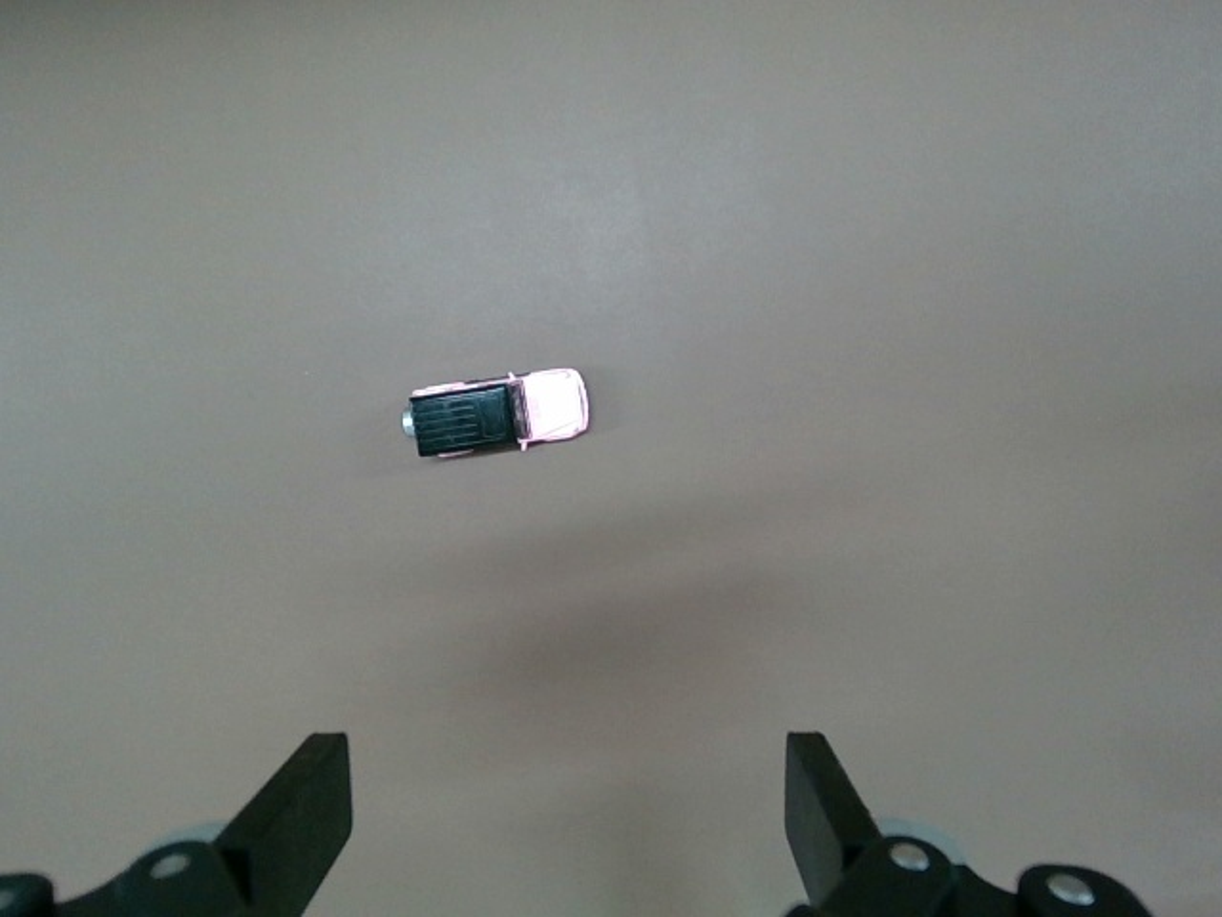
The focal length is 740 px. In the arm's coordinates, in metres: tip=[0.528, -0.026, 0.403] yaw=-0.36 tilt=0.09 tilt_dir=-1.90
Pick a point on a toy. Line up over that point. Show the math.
Toy: pixel (493, 413)
Going straight down, the gripper lands at: (601, 454)
Gap right in the image: about -0.075 m
Gap up in the image: about 0.037 m
Image right, in the arm's axes = (cos(yaw), sin(yaw)) = (cos(-0.36), sin(-0.36)) = (0.936, -0.352)
Image up, in the arm's axes = (-sin(yaw), cos(yaw)) = (0.352, 0.936)
Move = gap right * image right + gap up * image up = -0.075 * (0.936, -0.352) + 0.037 * (0.352, 0.936) = (-0.057, 0.061) m
New position = tip + move = (0.528, -0.026) + (-0.057, 0.061) = (0.471, 0.035) m
Length of the move = sqrt((-0.057)^2 + 0.061^2) = 0.083 m
Lined up before moving (within 0.02 m)? 0.083 >= 0.02, so no
